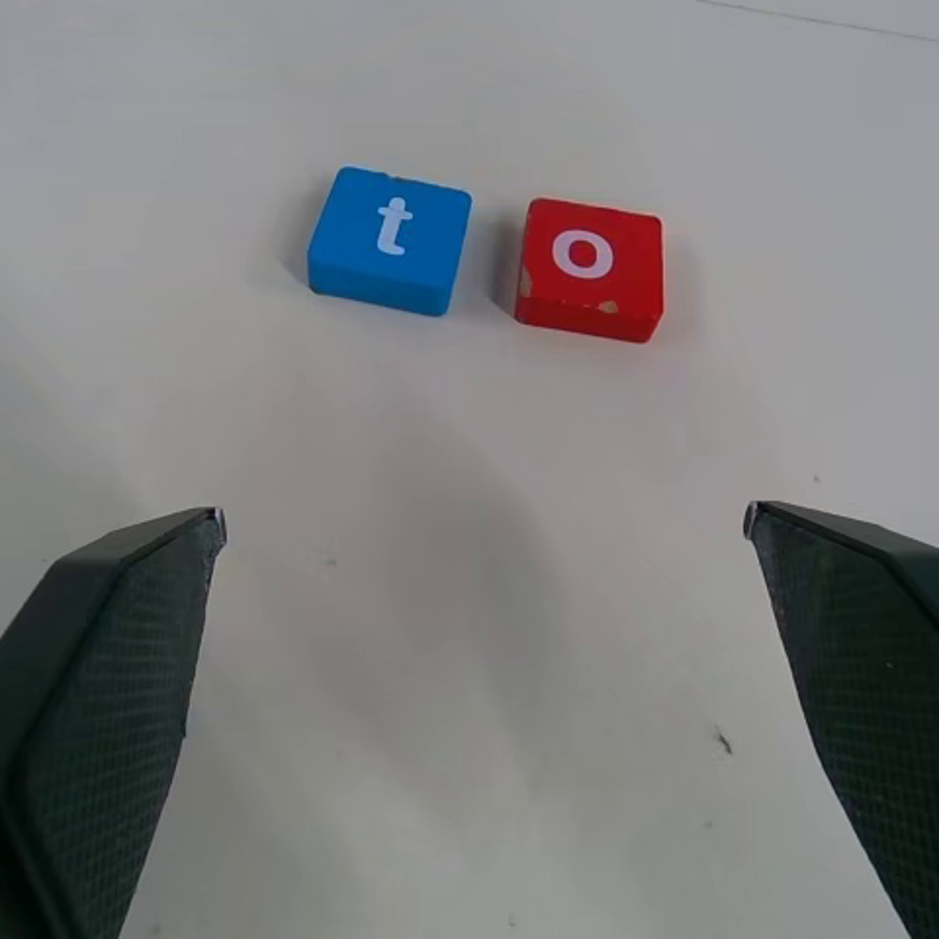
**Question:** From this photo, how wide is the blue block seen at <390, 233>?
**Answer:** Around 3.1cm across.

